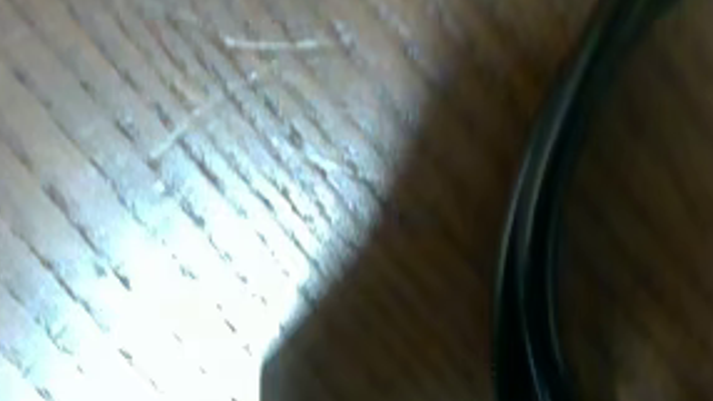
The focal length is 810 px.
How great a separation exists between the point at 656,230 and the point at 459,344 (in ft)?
0.09

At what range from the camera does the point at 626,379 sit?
0.301 ft

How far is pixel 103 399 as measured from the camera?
0.360ft

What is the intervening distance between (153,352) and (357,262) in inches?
1.20

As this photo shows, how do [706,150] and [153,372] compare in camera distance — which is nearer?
[706,150]

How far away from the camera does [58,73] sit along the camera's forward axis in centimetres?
9.9

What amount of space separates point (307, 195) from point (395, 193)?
1.0 cm

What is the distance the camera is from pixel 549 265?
0.291ft

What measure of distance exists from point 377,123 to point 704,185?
3.6 centimetres

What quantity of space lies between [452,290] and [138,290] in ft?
0.13

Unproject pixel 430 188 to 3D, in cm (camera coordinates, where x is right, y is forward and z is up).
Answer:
(0.9, 9.2, 0.1)

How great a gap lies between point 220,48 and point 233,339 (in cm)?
3.6

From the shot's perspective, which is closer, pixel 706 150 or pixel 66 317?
pixel 706 150

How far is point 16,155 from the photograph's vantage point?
4.05 inches

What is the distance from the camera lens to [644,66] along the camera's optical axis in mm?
83

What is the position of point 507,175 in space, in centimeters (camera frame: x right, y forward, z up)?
(1.7, 8.9, 0.3)

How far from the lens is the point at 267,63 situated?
92 millimetres

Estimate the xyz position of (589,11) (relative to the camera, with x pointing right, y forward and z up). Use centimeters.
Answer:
(2.4, 8.3, 2.0)

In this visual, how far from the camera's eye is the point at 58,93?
0.10 metres

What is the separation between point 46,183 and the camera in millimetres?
103
